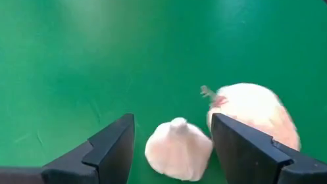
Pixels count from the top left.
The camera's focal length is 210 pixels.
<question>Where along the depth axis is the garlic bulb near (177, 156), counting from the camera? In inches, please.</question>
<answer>about 4.5 inches</answer>
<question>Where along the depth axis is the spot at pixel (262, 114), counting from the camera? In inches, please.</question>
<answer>about 4.6 inches</answer>
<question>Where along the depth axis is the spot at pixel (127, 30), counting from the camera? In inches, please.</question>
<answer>about 7.1 inches</answer>
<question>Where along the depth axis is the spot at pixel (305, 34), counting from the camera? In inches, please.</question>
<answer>about 8.0 inches</answer>
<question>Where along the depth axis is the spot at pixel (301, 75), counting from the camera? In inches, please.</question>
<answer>about 7.0 inches</answer>
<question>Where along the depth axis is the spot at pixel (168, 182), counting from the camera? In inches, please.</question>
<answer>about 5.1 inches</answer>
